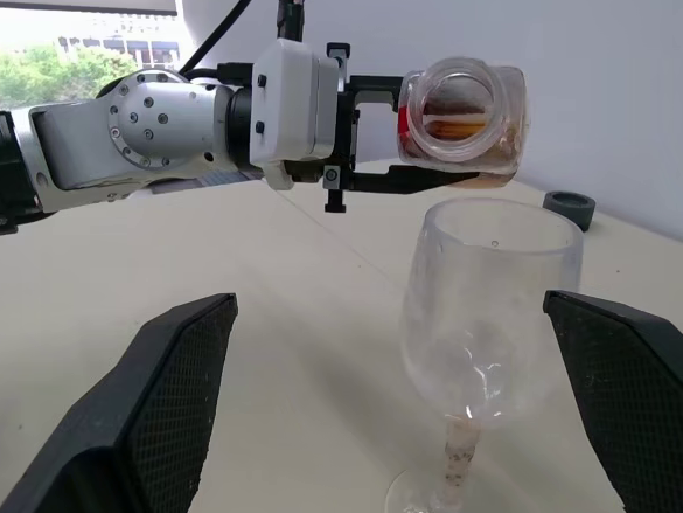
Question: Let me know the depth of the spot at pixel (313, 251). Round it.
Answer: around 21 inches

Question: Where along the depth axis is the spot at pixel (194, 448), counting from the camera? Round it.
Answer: around 3 inches

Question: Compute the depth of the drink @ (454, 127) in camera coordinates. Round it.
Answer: around 8 inches

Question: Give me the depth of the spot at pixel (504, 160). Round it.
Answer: around 8 inches

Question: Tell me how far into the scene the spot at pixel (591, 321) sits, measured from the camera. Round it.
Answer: around 3 inches

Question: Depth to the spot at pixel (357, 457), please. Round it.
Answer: around 11 inches

